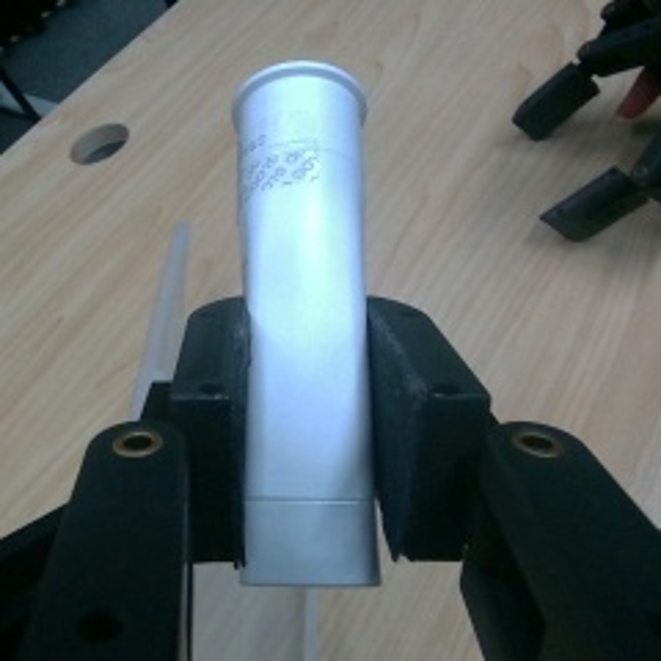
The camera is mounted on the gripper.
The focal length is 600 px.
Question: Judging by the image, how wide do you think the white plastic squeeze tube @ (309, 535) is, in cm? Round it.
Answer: approx. 2 centimetres

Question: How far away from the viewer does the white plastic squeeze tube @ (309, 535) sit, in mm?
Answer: approx. 89 millimetres

